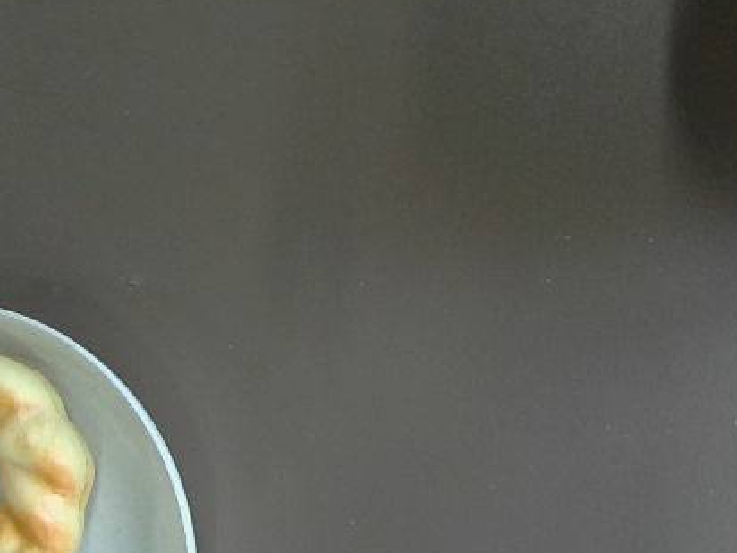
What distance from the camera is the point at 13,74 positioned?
1.132 feet

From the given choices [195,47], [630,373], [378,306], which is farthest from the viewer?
[195,47]

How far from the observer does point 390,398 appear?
0.989ft

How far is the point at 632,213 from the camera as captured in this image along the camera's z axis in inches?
11.30

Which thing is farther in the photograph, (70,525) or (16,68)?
(16,68)

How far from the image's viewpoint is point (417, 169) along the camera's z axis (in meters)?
0.305

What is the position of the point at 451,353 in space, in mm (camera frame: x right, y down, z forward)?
(30, 28, 298)

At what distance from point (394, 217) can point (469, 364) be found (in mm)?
60

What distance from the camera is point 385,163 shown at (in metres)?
0.308

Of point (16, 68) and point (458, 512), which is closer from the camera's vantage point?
point (458, 512)

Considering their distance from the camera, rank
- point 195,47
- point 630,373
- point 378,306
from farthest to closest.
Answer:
1. point 195,47
2. point 378,306
3. point 630,373

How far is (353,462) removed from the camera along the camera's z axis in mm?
303

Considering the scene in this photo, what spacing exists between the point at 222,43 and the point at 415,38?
76 mm

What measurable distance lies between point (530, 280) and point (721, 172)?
72 millimetres

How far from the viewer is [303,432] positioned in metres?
0.308

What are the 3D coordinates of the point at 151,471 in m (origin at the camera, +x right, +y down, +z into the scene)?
(-0.082, 0.074, 0.308)

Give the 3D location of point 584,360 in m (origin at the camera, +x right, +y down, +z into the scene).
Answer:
(0.075, 0.029, 0.287)

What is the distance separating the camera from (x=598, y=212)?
290mm

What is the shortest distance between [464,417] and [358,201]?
0.088 m

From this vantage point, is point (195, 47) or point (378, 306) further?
point (195, 47)

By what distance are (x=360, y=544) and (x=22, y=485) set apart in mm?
127

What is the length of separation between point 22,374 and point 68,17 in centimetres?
14.6

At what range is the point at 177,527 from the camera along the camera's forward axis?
0.298 meters
